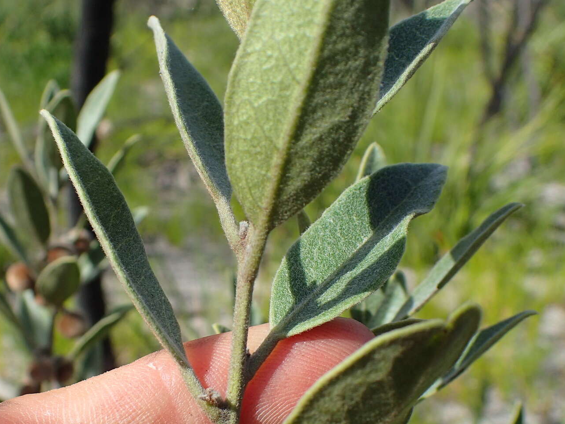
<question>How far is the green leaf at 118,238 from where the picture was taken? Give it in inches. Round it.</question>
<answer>Approximately 5 in.</answer>
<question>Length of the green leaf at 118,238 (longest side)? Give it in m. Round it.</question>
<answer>Approximately 0.04 m.</answer>
